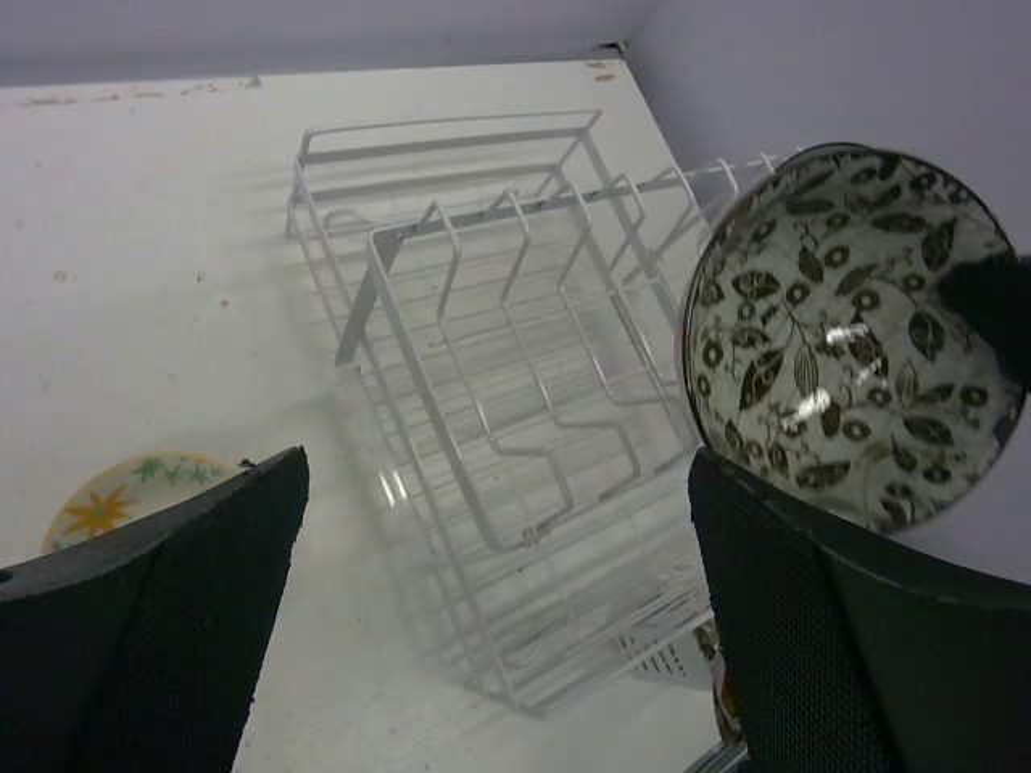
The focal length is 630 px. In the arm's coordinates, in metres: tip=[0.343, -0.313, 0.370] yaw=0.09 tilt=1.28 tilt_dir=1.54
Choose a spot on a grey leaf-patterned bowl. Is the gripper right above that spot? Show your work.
Grey leaf-patterned bowl: at (832, 377)
Spot straight below the gripper: (312, 610)
Gap right in the image ~ 0.137 m
Gap up in the image ~ 0.061 m
Image right, in the arm's axes = (cos(yaw), sin(yaw)) = (cos(0.09), sin(0.09)) = (0.996, 0.090)
Image up, in the arm's axes = (-sin(yaw), cos(yaw)) = (-0.090, 0.996)
Move = gap right * image right + gap up * image up = 0.137 * (0.996, 0.090) + 0.061 * (-0.090, 0.996) = (0.131, 0.073) m
New position = tip + move = (0.343, -0.313) + (0.131, 0.073) = (0.474, -0.240) m
Distance to move = sqrt(0.131**2 + 0.073**2) = 0.150 m
Lined up (within 0.02 m)? 0.150 >= 0.02, so no
